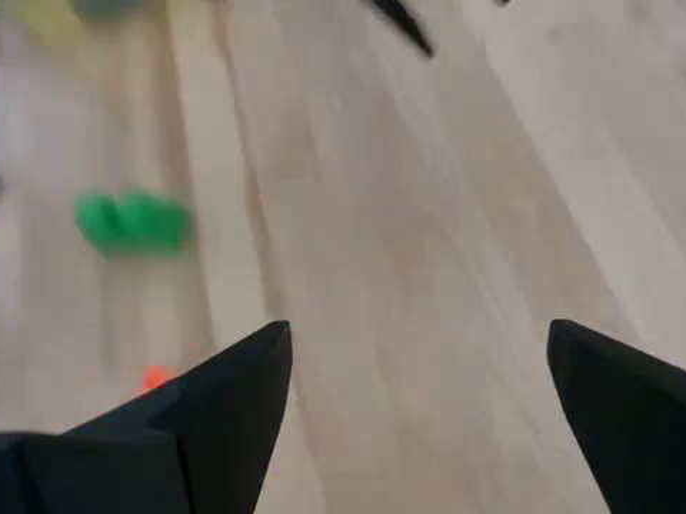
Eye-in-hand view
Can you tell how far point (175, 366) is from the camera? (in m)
0.288m.
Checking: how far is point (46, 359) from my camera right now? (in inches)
12.2in.
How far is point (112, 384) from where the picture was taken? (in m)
0.293m.
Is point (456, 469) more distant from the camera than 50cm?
No.
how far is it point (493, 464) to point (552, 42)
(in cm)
28.4cm.
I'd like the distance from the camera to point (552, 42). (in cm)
31.9cm.
